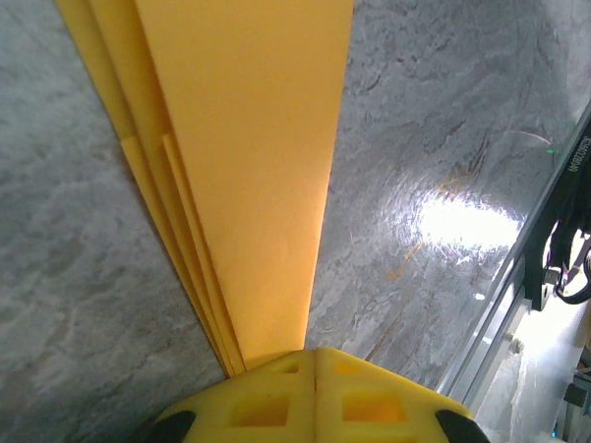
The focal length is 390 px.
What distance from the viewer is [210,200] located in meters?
0.06

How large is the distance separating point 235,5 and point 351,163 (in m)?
0.04

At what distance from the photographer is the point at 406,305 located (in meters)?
0.13

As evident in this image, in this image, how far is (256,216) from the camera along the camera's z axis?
0.07 m

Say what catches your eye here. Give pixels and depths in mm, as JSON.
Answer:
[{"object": "stacked folds", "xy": [254, 167], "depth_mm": 66}]

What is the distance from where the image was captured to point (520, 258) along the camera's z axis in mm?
227

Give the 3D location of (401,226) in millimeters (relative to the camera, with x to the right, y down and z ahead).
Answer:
(32, 1, 114)

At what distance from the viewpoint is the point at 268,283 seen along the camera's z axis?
76 millimetres

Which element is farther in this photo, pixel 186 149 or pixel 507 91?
pixel 507 91

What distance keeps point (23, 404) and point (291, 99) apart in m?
0.06

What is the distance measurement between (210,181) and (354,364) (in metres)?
0.05

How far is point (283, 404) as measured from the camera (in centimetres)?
6.9

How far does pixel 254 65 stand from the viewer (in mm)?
62

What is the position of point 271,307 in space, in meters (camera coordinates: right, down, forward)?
(-0.005, 0.017, 0.078)

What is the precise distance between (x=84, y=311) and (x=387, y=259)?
3.19 inches

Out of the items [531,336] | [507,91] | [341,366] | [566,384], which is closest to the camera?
[341,366]

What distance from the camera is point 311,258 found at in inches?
3.30
